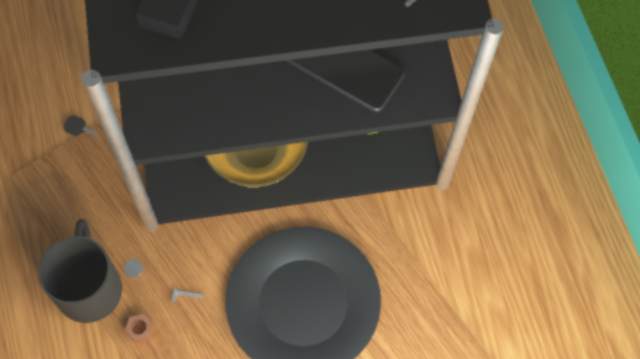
From this vantage point, how far off is the plate at pixel (303,302) (feet)? A rough figure will do. Number only. 5
Measure the straight-line distance from the mug at pixel (80,276) to the plate at pixel (303,302). Report lengths in feet. A rough figure will do. Number only. 1
Which one is deeper in the image, the phone at pixel (356,75) or the key at pixel (77,126)? key
